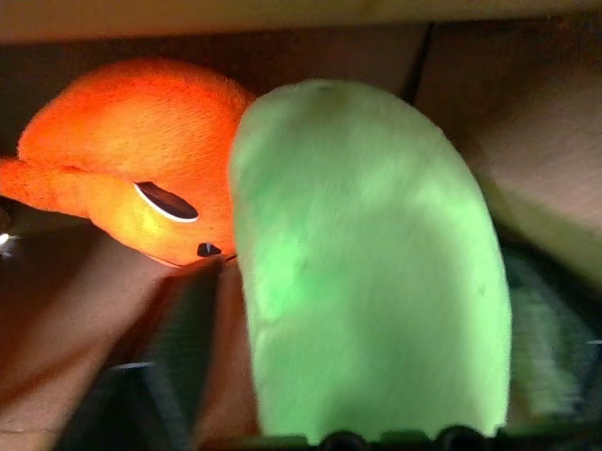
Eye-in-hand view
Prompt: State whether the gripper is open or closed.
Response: It is open.

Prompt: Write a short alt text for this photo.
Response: An orange plush toy lies beside a rounded pale green one, with blurry dark gripper fingers at the edges.

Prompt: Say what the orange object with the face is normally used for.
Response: It is a soft toy, normally used for playing with or cuddling.

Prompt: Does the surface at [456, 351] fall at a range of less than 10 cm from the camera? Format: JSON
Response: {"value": true}

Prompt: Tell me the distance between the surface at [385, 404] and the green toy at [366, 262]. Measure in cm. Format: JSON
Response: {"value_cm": 2.6}

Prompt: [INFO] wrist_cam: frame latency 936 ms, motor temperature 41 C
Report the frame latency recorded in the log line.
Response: The frame latency recorded is 936 ms.

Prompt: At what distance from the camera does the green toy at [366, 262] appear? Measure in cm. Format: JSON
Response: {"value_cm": 7.4}

